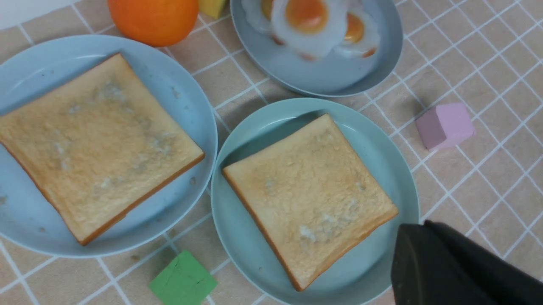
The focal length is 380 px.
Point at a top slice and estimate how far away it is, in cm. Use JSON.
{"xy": [315, 200], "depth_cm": 32.8}
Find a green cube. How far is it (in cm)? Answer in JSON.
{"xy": [183, 284], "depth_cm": 26.5}
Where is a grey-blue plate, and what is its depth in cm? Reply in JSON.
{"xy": [336, 76], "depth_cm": 40.5}
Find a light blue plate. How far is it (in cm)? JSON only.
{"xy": [53, 62], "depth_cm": 32.8}
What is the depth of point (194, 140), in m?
0.34
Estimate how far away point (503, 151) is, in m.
0.43
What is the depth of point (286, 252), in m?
0.30
